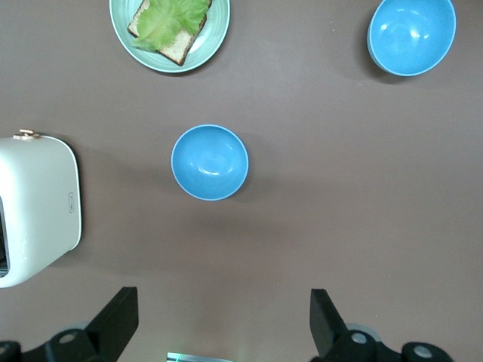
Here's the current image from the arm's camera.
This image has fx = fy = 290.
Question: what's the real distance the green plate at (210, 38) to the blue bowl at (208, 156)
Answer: Approximately 20.8 centimeters.

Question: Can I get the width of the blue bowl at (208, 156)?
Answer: Best guess: 13.6 centimeters.

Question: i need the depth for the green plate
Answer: It's 50.7 centimeters away.

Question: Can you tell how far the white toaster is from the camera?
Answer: The camera is 46.1 centimeters from the white toaster.

